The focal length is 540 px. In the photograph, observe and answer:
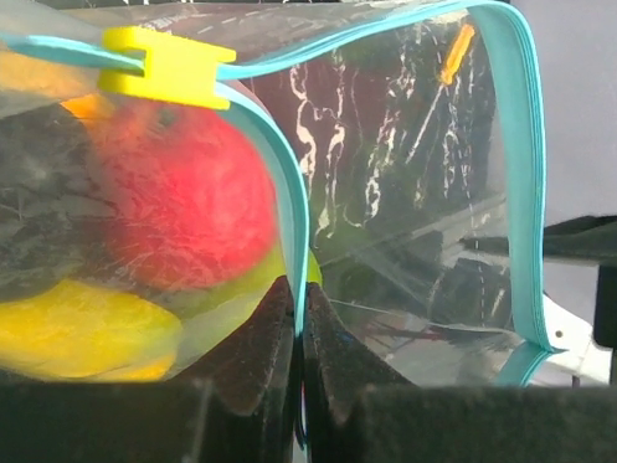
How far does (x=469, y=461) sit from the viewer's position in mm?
31

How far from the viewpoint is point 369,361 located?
0.087 meters

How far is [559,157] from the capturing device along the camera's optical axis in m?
0.738

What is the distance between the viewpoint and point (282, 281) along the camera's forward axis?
138 mm

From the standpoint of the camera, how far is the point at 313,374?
86 mm

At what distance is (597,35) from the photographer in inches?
26.27

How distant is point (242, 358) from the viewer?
88 millimetres

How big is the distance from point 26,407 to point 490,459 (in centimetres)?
2.8

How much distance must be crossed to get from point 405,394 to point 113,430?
0.018m

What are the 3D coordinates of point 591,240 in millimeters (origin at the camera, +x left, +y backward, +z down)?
(-107, -202, 3)

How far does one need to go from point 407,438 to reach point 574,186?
793 millimetres

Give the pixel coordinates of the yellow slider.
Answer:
[168,66]

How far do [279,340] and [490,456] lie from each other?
0.224ft

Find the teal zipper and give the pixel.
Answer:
[292,221]

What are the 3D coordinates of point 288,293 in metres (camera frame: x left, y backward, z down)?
(0.005, -0.125, 0.014)

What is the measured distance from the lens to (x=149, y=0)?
0.311 m
